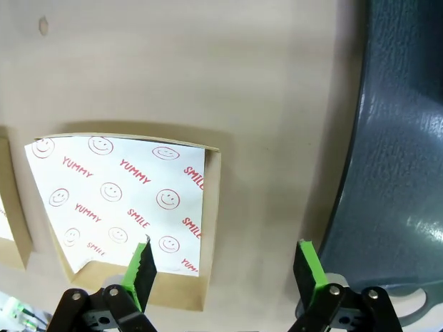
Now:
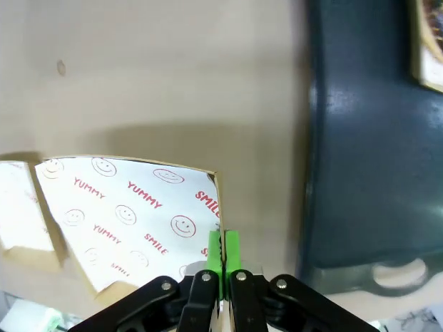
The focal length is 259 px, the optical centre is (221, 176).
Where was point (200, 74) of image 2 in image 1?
[218, 51]
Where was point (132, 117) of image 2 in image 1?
[121, 96]
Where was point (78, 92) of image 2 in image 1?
[59, 57]
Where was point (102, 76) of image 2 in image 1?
[90, 40]
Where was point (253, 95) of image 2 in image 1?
[281, 88]
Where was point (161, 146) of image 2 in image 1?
[154, 137]
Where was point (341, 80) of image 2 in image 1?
[385, 88]
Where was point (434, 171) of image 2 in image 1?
out of view
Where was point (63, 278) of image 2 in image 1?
[29, 271]
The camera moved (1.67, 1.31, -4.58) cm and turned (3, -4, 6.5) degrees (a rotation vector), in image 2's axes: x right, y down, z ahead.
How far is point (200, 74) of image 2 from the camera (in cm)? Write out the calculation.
Same point in image 1: (218, 51)
Lens distortion: too large to triangulate
Estimated depth ≈ 19.7 cm
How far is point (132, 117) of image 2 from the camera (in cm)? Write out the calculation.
Same point in image 1: (121, 96)
Lens distortion: too large to triangulate
Estimated depth ≈ 21.3 cm
